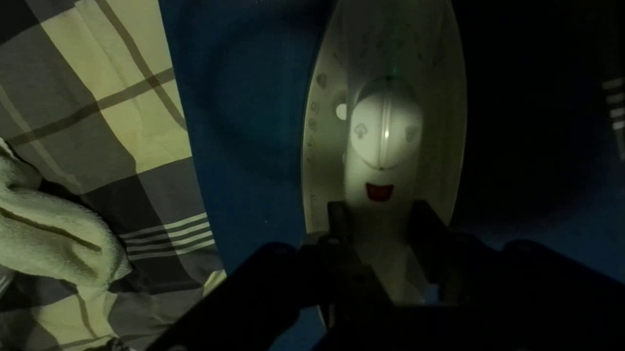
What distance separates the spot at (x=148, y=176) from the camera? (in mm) Roughly 365 mm.
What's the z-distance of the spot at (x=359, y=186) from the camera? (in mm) Roughly 154 mm.
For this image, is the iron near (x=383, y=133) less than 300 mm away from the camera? Yes.
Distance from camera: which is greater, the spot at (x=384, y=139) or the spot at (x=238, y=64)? The spot at (x=238, y=64).
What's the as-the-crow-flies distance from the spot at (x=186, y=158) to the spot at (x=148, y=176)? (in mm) Roughly 53 mm.
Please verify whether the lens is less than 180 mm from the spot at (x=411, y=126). Yes.
